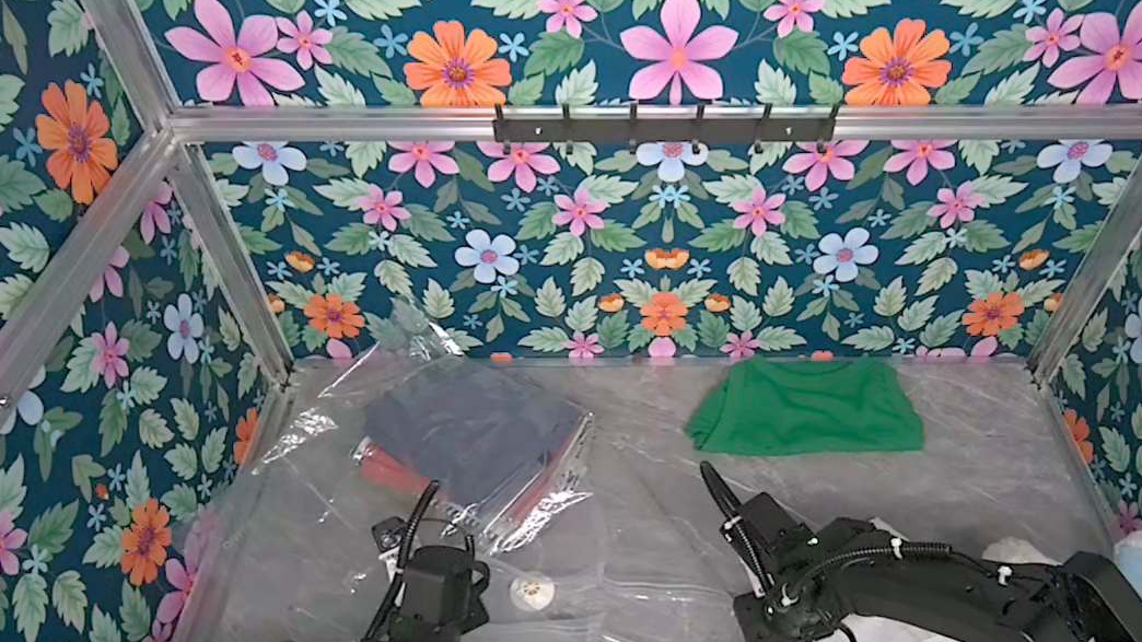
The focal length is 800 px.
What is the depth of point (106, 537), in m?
0.884
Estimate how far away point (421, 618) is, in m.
0.720
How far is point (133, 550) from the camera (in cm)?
92.2
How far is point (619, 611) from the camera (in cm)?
97.1
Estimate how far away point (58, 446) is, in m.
0.803
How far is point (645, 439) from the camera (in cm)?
114.4
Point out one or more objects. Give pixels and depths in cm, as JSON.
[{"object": "clear vacuum bag", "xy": [629, 597], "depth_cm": 90.3}, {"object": "green tank top", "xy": [760, 413], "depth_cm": 113.1}, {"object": "bag of folded clothes", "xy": [502, 446], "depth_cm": 102.4}, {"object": "white round bag valve", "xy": [531, 593], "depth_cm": 96.4}]
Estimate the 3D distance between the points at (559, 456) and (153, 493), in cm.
49.0
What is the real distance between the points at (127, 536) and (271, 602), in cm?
17.6
